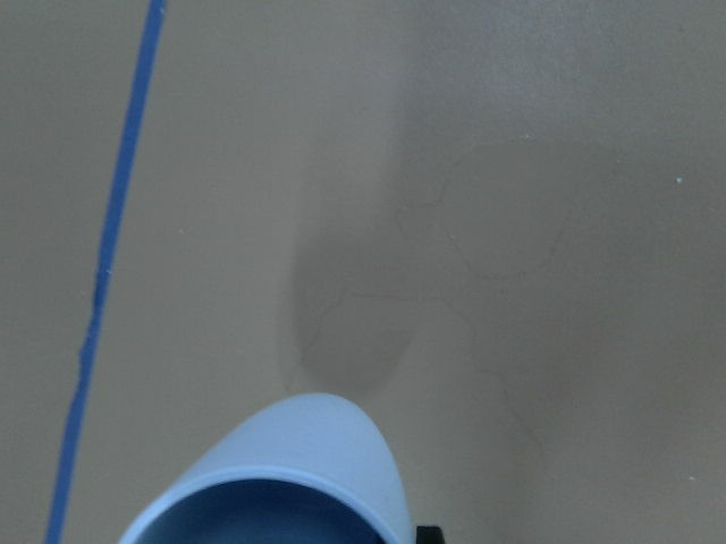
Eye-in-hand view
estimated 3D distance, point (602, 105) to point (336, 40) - 5.3 inches.
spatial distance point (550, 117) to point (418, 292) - 4.2 inches.
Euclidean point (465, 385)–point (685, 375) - 4.1 inches.
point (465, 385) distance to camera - 10.4 inches.
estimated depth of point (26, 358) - 12.0 inches.
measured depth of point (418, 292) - 10.5 inches.
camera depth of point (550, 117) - 10.0 inches.
